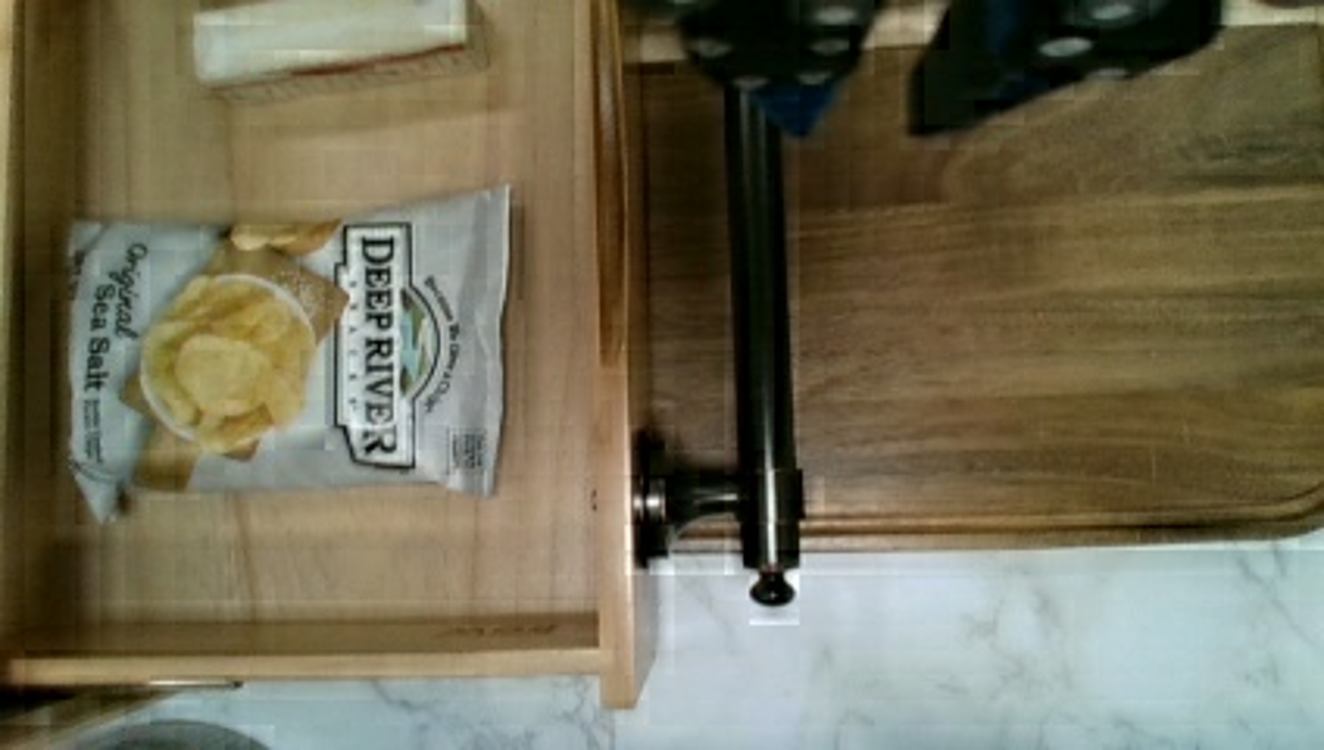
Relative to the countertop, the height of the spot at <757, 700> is 0.0 inches.
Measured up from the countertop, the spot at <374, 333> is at 2.2 inches.
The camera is 16.9 inches above the countertop.
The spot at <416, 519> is 1.1 inches above the countertop.
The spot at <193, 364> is 2.7 inches above the countertop.
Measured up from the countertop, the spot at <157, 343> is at 2.6 inches.
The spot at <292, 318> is 2.4 inches above the countertop.
